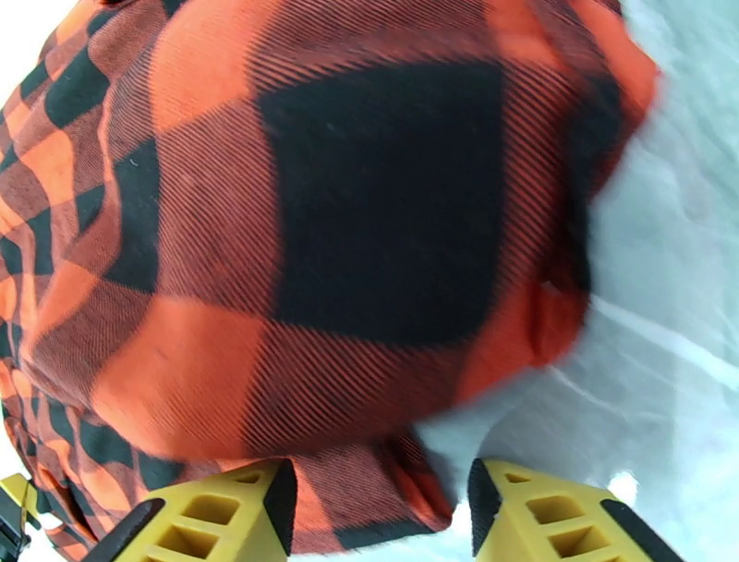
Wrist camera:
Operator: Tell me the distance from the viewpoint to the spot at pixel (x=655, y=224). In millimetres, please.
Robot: ~71 mm
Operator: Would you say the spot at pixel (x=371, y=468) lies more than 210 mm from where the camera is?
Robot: no
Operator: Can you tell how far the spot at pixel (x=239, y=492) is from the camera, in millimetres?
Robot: ~68 mm
